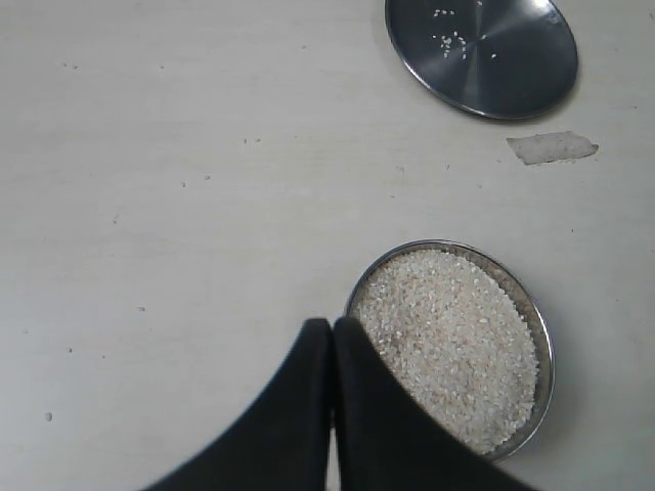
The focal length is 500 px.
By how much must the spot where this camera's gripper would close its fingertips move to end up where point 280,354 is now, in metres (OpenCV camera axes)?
(-0.033, 0.062, 0.239)

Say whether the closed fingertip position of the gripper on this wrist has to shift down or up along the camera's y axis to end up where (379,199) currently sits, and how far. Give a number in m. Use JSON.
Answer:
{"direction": "up", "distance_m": 0.051}

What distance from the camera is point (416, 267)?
0.347 meters

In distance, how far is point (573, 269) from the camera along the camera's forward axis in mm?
431

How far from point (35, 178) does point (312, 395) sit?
367 millimetres

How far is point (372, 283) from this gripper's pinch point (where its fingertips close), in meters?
0.217

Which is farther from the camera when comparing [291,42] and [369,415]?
[291,42]

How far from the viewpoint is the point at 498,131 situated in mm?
476

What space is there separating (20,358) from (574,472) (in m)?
0.387

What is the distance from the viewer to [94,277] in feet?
1.168

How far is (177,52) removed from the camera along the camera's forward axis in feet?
1.453

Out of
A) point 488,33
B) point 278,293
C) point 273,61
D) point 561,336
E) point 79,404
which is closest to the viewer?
point 79,404

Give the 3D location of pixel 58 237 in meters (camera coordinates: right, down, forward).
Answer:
(-0.190, 0.011, 0.362)

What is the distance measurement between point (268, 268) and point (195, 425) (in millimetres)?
117

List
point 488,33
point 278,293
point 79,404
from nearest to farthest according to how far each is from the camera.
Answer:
1. point 79,404
2. point 278,293
3. point 488,33

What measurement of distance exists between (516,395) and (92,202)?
0.324 meters

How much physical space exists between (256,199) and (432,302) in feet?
0.519

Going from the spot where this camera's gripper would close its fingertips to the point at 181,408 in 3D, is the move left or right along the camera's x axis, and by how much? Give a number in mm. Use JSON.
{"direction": "left", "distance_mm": 96}

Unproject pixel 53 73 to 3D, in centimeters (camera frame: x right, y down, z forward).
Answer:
(-22.0, -12.1, 41.2)

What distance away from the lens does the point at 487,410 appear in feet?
1.034

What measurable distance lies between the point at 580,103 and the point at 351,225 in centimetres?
28.2

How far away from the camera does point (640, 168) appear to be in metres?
0.490

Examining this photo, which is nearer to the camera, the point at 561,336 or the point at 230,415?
the point at 230,415

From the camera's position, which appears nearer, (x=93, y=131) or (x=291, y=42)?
(x=93, y=131)

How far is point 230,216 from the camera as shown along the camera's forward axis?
15.47 inches

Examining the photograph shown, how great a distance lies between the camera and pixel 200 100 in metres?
0.428

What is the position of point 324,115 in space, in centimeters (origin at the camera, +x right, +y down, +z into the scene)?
(-0.1, -9.5, 44.7)
